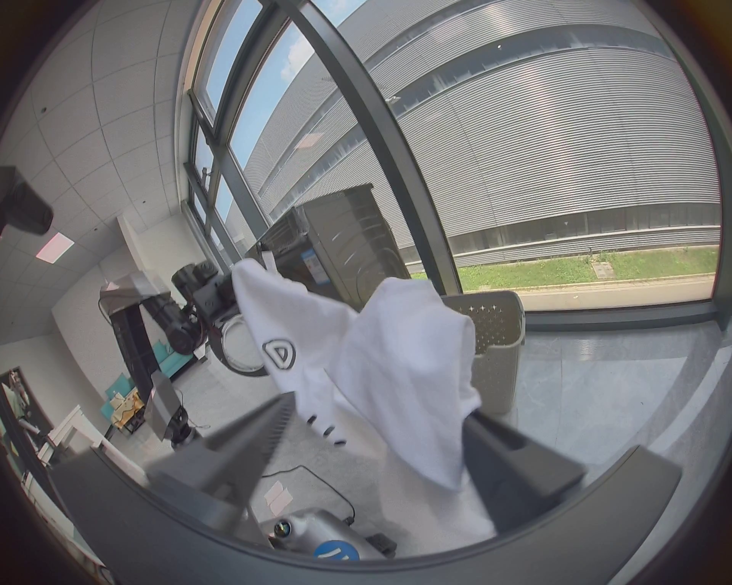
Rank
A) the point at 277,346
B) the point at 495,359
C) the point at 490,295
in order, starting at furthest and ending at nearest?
the point at 490,295, the point at 495,359, the point at 277,346

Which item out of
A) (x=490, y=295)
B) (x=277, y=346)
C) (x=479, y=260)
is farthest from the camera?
(x=479, y=260)

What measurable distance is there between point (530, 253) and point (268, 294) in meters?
0.86

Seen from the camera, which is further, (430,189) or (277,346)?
(430,189)

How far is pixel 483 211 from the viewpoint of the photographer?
65.4cm

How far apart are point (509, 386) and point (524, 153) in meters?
0.72

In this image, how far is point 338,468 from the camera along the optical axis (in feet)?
1.96

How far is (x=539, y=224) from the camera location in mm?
546

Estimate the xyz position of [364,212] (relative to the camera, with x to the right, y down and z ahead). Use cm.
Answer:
(-0.7, -27.1, 65.8)

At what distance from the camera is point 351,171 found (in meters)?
0.86

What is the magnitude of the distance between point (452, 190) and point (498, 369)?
64.1 centimetres

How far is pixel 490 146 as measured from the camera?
1.671 feet

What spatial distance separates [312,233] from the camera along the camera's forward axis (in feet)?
1.75

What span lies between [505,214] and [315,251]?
0.68 metres

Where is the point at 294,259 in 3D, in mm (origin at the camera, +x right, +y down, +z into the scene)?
(-230, -100, 612)

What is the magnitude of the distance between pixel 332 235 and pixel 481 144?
0.60 meters

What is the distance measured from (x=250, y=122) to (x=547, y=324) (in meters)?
2.15

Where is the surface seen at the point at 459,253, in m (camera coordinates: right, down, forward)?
(0.409, -0.168, 0.818)

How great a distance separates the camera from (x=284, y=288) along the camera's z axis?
0.679 ft

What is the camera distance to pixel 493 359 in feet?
1.30

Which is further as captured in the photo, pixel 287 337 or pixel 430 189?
pixel 430 189

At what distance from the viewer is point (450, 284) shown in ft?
2.75
